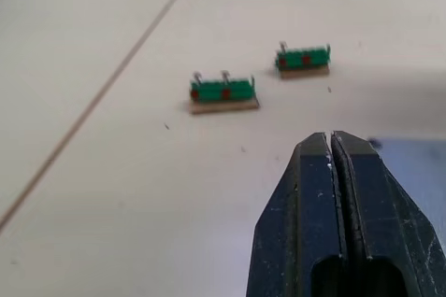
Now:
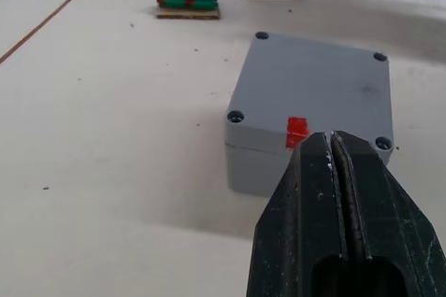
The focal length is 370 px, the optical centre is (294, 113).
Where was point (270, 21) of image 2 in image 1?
[313, 106]
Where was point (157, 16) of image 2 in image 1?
[192, 113]
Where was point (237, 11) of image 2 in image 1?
[276, 97]
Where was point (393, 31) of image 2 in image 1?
[440, 101]
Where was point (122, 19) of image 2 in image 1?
[156, 120]
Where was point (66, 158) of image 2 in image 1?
out of view
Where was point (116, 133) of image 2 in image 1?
[177, 271]
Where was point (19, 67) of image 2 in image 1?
[51, 196]
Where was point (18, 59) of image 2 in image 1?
[48, 185]
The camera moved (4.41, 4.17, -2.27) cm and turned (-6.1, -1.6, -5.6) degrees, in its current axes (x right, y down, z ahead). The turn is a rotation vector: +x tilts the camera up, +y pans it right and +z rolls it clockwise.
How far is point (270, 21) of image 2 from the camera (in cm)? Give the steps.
Match in image 1: (313, 106)
Lens distortion: small
With the camera's turn undone = (313, 106) rotated by (6.1, 1.6, 5.6) degrees = (326, 69)
Disparity in x = 326 - 270 = 56 px
Pixels from centre = 326 - 294 = 32 px
Depth = (focal length * move right - pixels from centre * move ahead) / disparity = (370 * 4.41 - 32 * (-2.27)) / 56 = (1631.7 - (-72.64)) / 56 = 1704.34 / 56 = 30.4 cm
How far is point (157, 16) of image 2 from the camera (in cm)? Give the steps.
Match in image 1: (192, 113)
Lens distortion: small
With the camera's turn undone = (192, 113) rotated by (6.1, 1.6, 5.6) degrees = (205, 64)
Disparity in x = 205 - 157 = 48 px
Pixels from centre = 205 - 294 = -89 px
Depth = (focal length * move right - pixels from centre * move ahead) / disparity = (370 * 4.41 - (-89) * (-2.27)) / 48 = (1631.7 - 202.03) / 48 = 1429.67 / 48 = 29.8 cm
